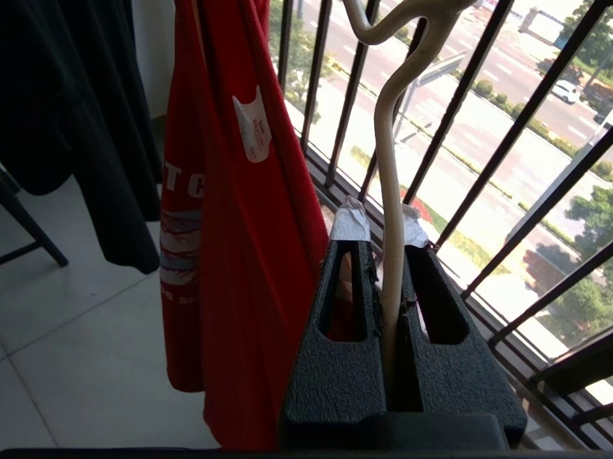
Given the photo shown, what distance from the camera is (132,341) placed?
94.9cm

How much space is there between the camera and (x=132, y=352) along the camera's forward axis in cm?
93.6

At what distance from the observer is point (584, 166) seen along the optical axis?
0.70 meters

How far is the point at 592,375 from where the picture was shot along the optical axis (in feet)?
2.85

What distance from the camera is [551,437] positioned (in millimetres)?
969

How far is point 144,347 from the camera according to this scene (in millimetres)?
945

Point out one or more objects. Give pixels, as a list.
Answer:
- chair leg (15, 211)
- black garment (89, 127)

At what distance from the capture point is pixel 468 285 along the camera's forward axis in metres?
1.06
